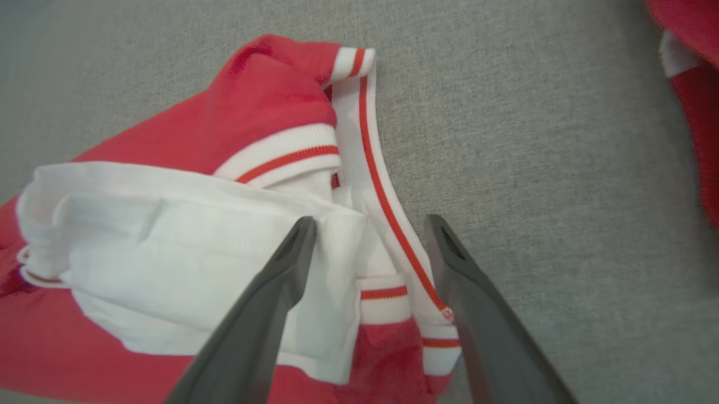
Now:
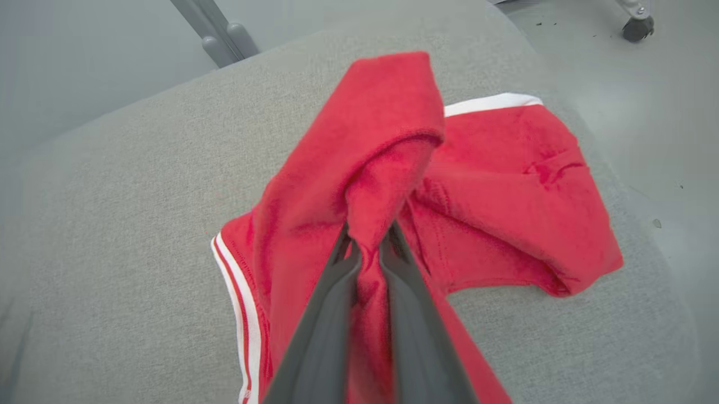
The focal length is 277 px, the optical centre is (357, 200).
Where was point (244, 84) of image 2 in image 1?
out of view
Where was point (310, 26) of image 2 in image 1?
out of view
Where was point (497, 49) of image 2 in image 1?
out of view
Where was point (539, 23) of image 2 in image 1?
out of view
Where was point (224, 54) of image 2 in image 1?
out of view
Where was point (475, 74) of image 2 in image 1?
out of view
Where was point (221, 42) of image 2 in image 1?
out of view
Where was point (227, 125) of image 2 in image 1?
out of view
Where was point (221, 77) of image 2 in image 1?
out of view
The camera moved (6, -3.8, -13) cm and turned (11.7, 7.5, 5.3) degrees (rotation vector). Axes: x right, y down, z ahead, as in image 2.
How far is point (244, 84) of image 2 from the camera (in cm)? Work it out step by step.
In image 1: out of view, so can't triangulate
Estimated depth ≈ 34.8 cm
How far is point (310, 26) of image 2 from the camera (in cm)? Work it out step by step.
In image 1: out of view, so can't triangulate
Estimated depth ≈ 67.4 cm
